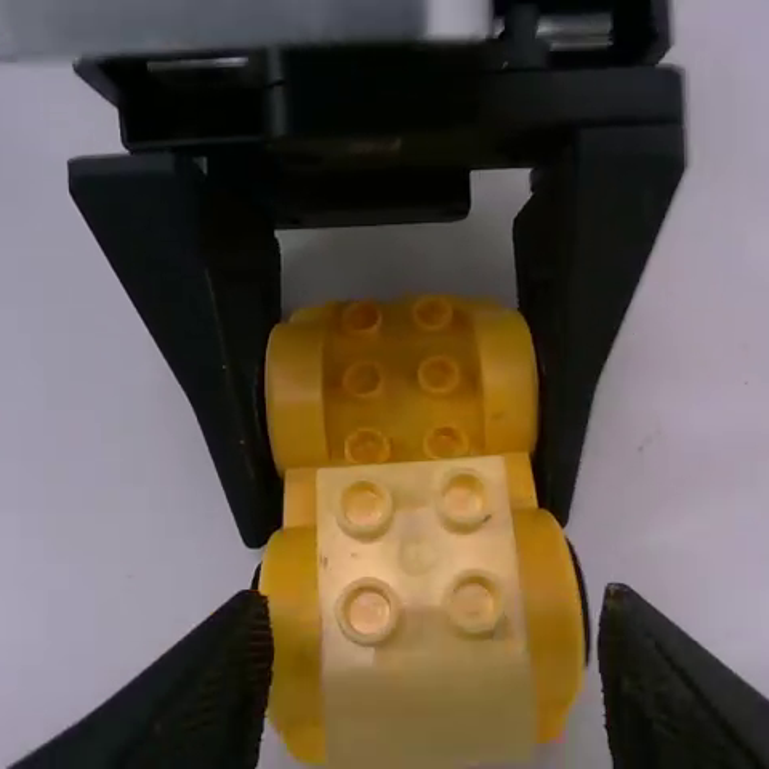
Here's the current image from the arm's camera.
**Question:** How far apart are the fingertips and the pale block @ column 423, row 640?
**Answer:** The gap is 5 mm.

